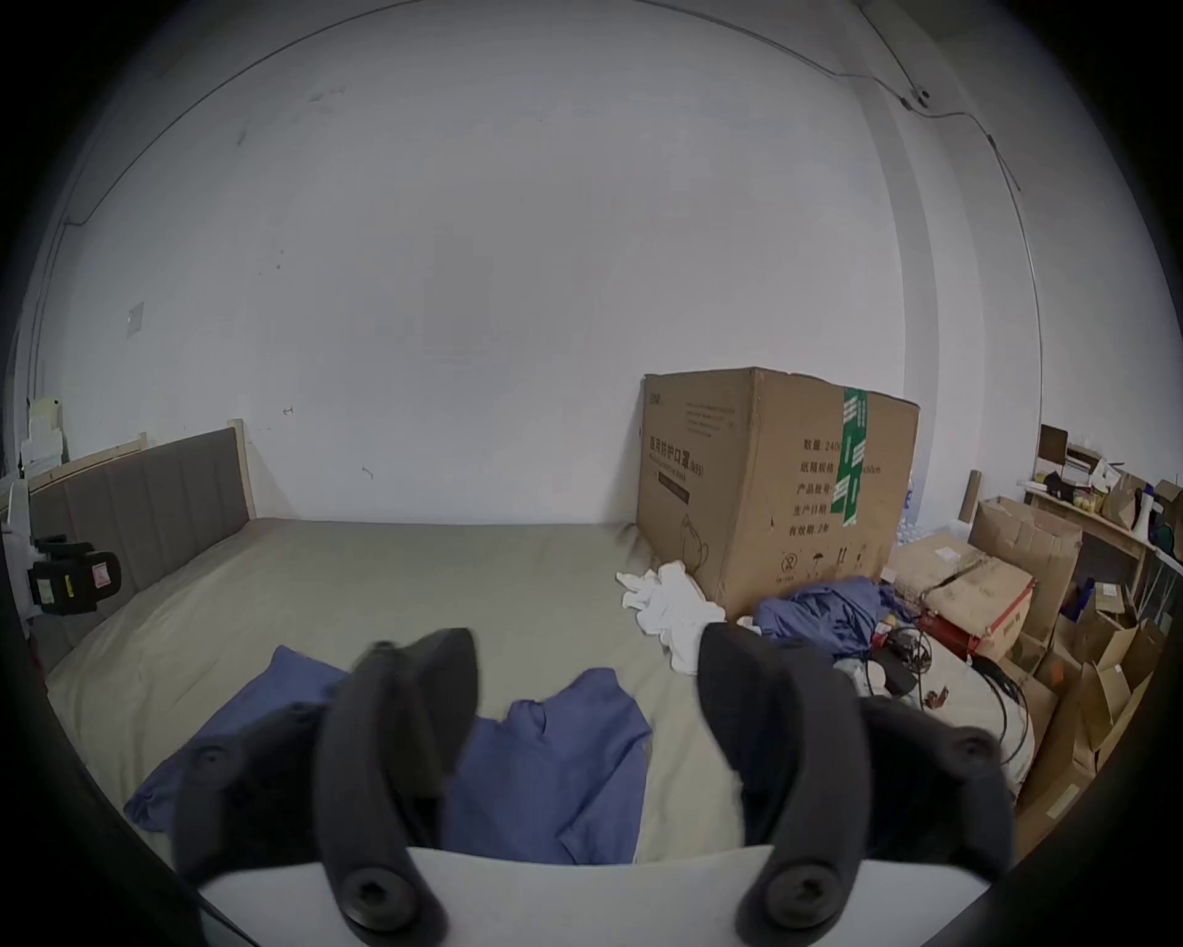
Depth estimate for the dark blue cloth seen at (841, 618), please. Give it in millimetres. approximately 515 millimetres
